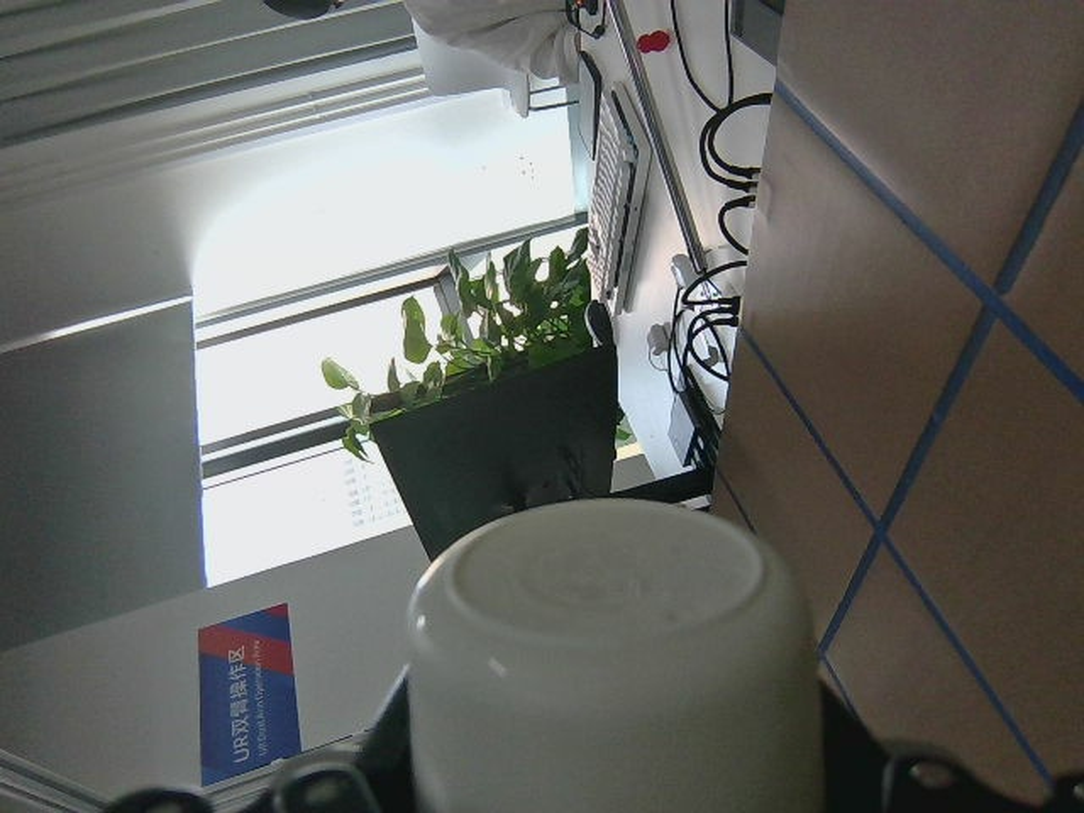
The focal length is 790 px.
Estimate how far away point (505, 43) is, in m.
1.50
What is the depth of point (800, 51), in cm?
51.2
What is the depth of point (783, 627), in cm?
10.8
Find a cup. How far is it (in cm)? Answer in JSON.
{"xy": [612, 651], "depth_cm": 9.8}
